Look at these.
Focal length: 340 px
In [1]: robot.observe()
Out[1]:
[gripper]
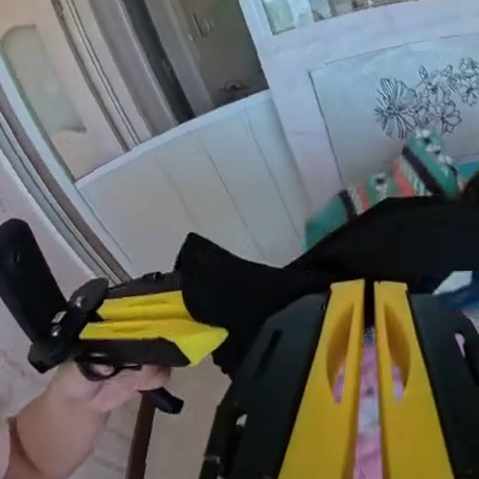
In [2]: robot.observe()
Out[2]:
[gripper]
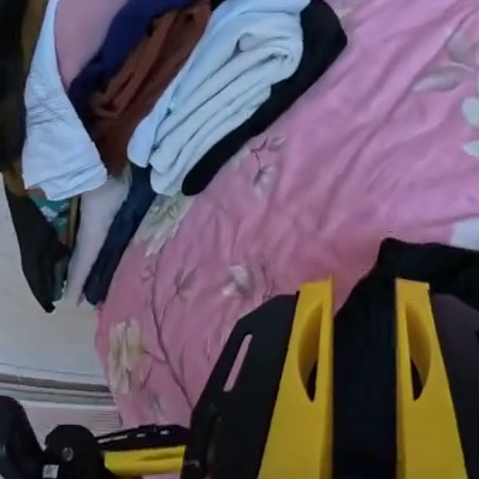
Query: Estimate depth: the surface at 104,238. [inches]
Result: 27.7in
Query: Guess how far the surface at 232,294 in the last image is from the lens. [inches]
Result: 14.3in
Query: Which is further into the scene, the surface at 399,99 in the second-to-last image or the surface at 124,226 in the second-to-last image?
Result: the surface at 124,226 in the second-to-last image
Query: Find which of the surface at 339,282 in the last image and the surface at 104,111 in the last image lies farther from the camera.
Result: the surface at 104,111 in the last image
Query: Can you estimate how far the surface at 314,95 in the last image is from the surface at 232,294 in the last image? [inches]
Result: 9.4in
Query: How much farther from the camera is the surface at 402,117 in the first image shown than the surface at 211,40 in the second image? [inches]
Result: 19.3in
